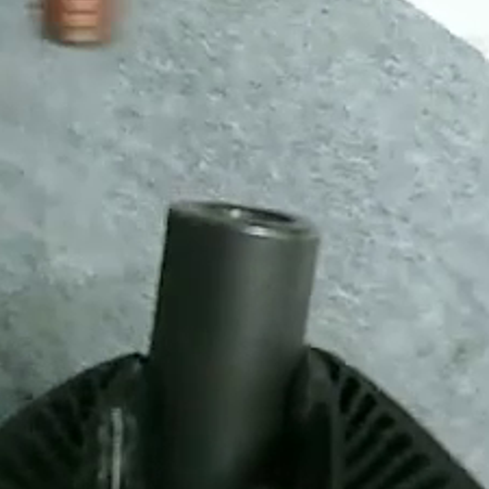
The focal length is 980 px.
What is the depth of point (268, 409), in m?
0.121
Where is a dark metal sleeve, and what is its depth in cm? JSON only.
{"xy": [224, 359], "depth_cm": 11.8}
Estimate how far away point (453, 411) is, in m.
0.281
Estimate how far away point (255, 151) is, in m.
0.337
